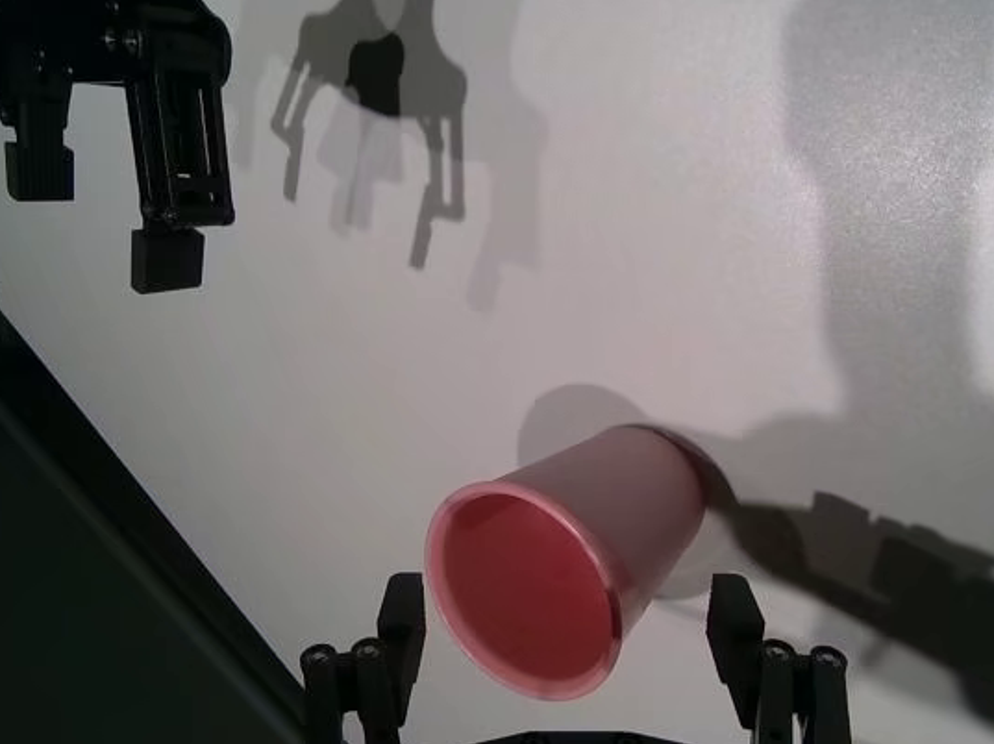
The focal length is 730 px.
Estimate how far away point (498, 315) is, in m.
0.291
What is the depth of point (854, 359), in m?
0.219
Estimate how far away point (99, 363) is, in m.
0.491
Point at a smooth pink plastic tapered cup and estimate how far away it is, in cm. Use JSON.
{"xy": [548, 556], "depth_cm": 26.2}
